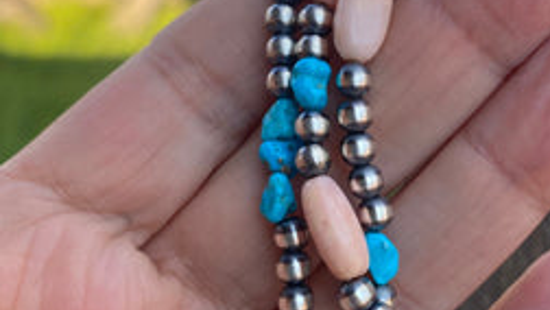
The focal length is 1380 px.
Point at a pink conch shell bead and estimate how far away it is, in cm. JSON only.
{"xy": [335, 228], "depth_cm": 17.6}
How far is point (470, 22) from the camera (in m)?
0.178
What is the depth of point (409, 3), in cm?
18.3
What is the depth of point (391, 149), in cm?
18.7
